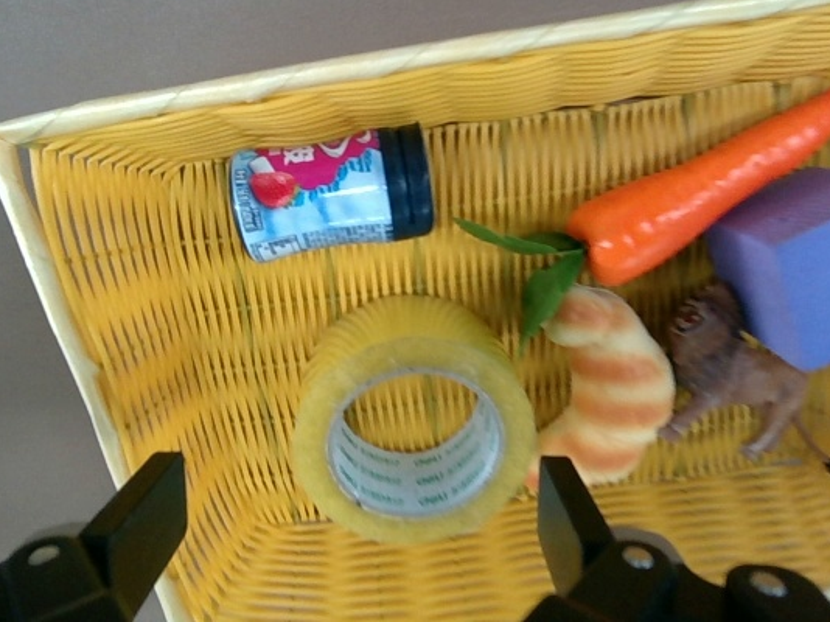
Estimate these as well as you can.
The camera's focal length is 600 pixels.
Prompt: Turn this picture upside down. Is the carrot then on the left or right of the tape?
Response: left

Prompt: If a crop mistakenly cut the purple block near x=826, y=266 out of the photo, which half was kept, left or right?
Response: left

Prompt: From the camera's view, which side of the tape faces away from the purple block near x=826, y=266, left or right, so a sideways reach there won't hit the purple block near x=826, y=266?
Response: left

Prompt: If the carrot were pushed directly toward the centre of the photo, which way would it move in the image, right or left?
Response: left

